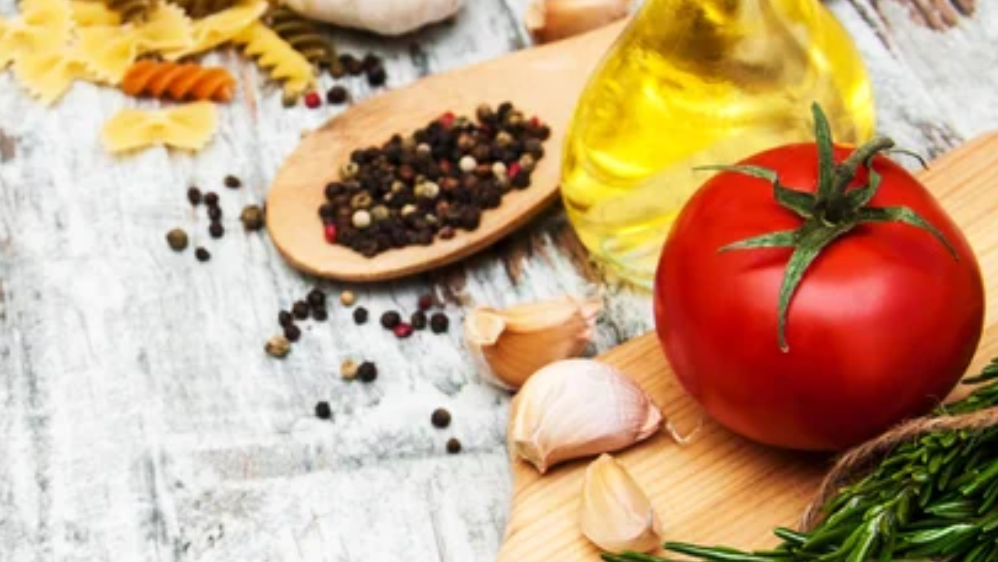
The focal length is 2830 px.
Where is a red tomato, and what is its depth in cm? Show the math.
Location: (834, 316)
Endpoints: (656, 294), (981, 326)
Apparent span = √((981 − 656)² + (326 − 294)²) = 327 px
Real span ≈ 7.9 cm
Depth = focal length × real span ÷ apparent span = 2830 × 7.9 ÷ 327 = 68.4 cm
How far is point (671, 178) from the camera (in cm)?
77.6
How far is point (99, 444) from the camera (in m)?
0.778
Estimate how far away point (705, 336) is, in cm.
69.8
